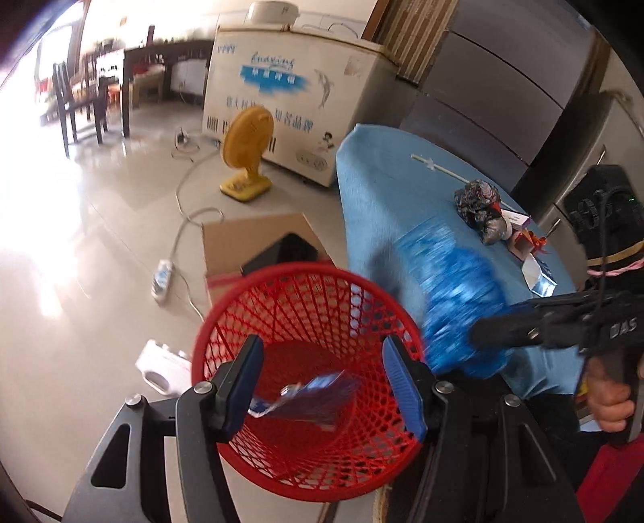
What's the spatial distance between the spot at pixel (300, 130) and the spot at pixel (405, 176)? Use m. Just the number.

0.983

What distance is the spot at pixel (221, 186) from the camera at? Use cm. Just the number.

113.1

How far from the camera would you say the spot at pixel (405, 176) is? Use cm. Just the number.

42.4

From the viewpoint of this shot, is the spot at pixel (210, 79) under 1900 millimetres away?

Yes.

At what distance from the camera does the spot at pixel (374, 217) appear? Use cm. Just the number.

34.3

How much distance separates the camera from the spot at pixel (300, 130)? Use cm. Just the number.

115.9

